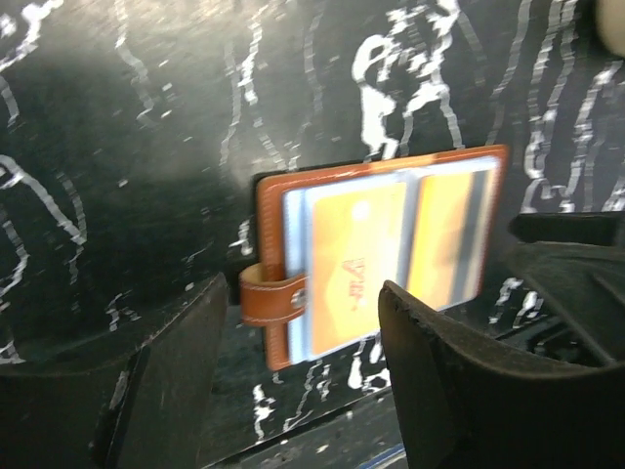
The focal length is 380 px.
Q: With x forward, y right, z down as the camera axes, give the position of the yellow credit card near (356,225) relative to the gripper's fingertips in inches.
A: (1.4, 1.0, -1.0)
